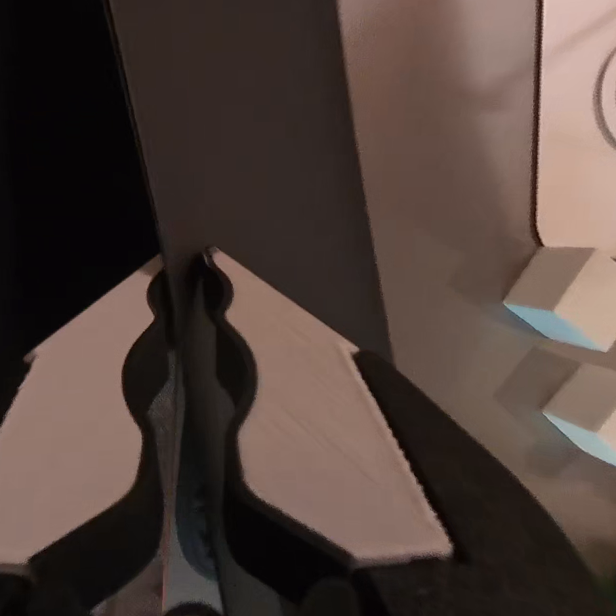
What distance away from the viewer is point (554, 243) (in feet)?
1.404

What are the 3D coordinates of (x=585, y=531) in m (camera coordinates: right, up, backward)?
(0.205, -0.173, -0.466)

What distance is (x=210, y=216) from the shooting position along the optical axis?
0.486ft

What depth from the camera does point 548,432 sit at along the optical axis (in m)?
0.446

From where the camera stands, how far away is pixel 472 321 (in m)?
0.416

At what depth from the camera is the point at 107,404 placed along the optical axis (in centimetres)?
8.0

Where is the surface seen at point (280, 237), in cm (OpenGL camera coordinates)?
(-1.3, 2.7, -20.2)

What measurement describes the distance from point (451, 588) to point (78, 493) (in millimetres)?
47

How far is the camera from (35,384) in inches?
3.19

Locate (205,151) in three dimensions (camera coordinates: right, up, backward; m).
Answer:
(-0.031, 0.045, -0.150)

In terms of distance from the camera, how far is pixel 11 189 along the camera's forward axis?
0.191 metres

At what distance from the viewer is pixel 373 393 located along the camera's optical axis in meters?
0.092

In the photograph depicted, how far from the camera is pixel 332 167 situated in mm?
294
